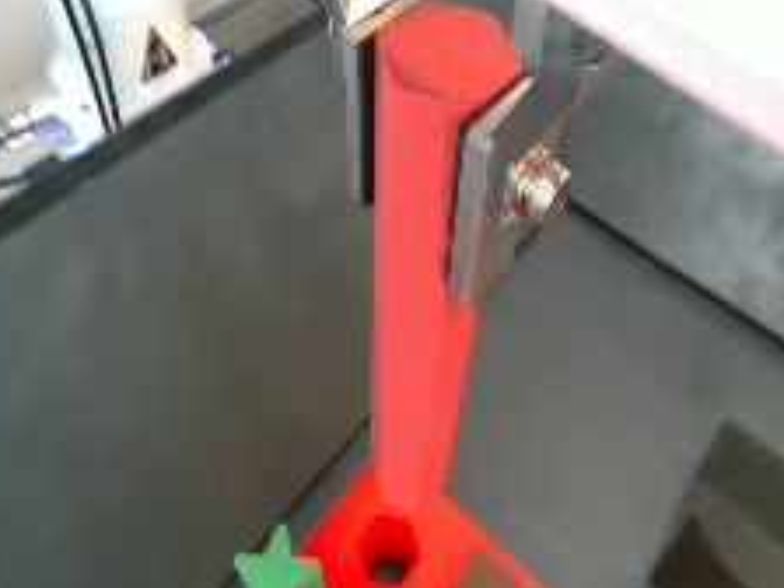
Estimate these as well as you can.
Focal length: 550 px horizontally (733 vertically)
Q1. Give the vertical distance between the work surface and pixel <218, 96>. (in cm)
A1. 16.4 centimeters

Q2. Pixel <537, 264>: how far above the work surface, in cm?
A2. 0.0 centimeters

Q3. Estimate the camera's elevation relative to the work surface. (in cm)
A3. 36.3 centimeters

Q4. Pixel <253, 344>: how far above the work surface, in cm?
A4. 7.5 centimeters

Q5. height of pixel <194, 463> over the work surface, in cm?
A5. 5.6 centimeters

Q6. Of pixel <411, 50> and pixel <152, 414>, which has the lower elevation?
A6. pixel <152, 414>

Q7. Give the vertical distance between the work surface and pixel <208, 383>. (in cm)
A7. 7.7 centimeters

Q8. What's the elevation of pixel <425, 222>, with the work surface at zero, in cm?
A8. 26.7 centimeters

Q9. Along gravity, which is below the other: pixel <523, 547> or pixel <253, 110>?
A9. pixel <523, 547>

